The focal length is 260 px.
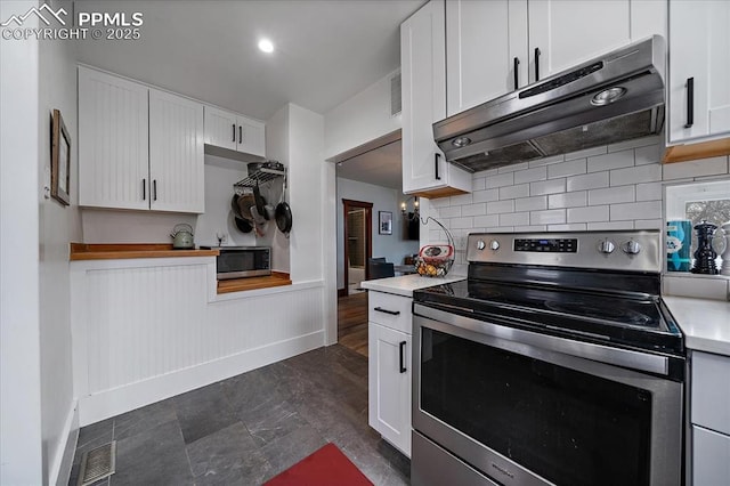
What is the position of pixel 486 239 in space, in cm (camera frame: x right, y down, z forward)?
(68, -2, 148)

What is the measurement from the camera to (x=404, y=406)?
51.4 inches

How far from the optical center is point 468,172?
1635 mm

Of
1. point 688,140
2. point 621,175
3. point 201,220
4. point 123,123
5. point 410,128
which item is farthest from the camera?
point 201,220

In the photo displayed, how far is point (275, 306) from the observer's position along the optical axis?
264cm

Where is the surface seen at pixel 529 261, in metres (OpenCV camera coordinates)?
(0.82, 0.09, 1.31)

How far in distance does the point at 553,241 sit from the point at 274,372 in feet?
7.80

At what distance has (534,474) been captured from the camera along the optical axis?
860 millimetres

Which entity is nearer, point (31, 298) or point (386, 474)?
point (31, 298)

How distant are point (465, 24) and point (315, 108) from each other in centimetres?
183

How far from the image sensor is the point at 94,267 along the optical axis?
5.87 ft

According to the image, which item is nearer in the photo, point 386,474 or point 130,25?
point 386,474

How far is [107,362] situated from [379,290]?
199cm

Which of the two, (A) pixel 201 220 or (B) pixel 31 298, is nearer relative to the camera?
(B) pixel 31 298

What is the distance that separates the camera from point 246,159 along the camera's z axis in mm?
3145

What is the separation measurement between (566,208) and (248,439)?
2.18 metres

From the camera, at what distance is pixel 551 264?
124cm

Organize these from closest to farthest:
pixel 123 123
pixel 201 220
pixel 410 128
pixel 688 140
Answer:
pixel 688 140 → pixel 410 128 → pixel 123 123 → pixel 201 220

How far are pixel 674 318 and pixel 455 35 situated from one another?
60.8 inches

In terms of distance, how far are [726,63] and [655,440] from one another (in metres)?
1.13

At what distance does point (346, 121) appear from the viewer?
269 centimetres

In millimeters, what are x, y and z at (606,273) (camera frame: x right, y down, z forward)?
(1003, 126, 1096)

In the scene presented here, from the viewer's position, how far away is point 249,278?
2.74m
